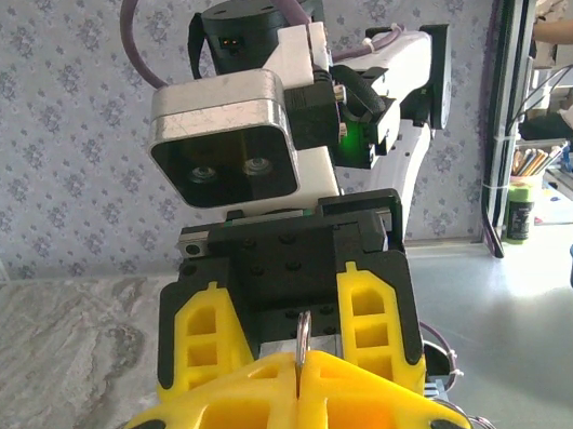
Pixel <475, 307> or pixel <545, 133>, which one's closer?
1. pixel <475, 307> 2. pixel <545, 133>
1.

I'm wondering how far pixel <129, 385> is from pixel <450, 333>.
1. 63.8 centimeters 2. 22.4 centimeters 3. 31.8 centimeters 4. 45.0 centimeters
4.

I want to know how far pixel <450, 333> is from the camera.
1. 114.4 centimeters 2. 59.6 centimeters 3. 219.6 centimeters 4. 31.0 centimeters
2.

